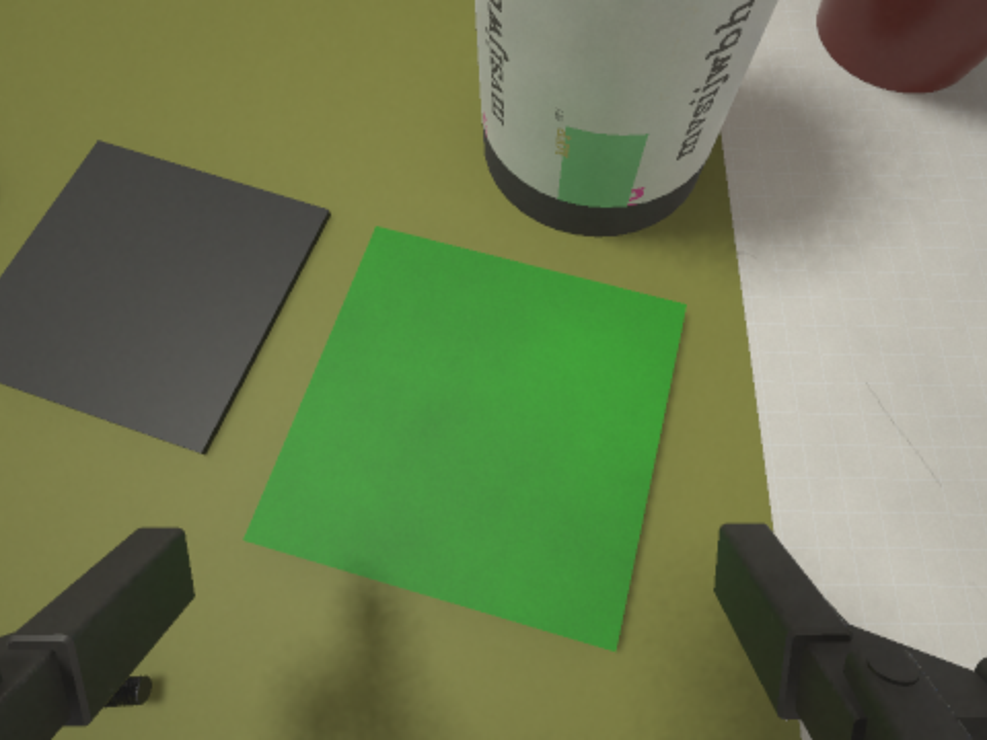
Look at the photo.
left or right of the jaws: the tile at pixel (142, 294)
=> Left, that's it.
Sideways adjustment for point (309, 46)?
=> Just about 60 mm left.
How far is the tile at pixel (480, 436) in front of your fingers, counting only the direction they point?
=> The tile at pixel (480, 436): 61 mm.
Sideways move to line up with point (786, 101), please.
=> Looks like 99 mm right.
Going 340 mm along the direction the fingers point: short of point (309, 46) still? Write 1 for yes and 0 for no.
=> 0
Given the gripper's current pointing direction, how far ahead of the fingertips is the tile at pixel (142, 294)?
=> That'd be 87 mm.
